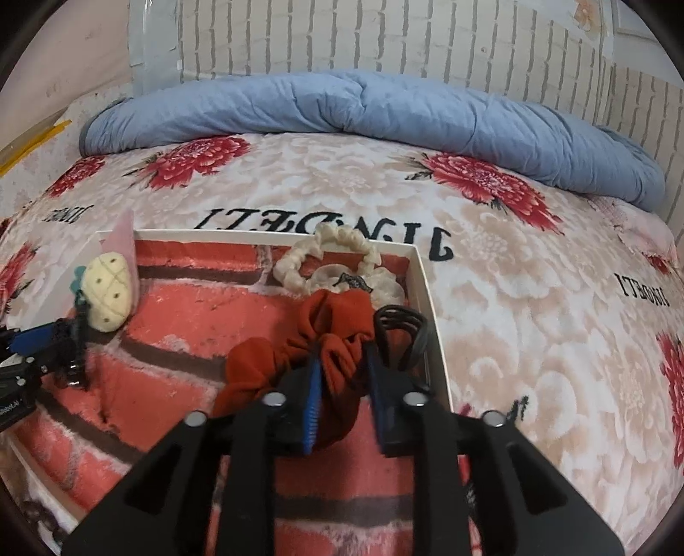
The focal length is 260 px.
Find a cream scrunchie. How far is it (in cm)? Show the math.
Position in the image: (388, 292)
Edges: (286, 253), (392, 273)
Size in the image = sqrt((392 - 286)^2 + (273 - 253)^2) = 108 px
Real size ≈ 8.1 cm
Depth = focal length * real size / size in the image = 260 * 8.1 / 108 = 19.5 cm
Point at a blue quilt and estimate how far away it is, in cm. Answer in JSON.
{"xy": [196, 110], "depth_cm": 47.0}
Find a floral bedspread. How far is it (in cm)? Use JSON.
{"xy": [561, 325], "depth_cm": 17.9}
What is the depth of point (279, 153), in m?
0.409
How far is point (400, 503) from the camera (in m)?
0.099
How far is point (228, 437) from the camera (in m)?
0.064
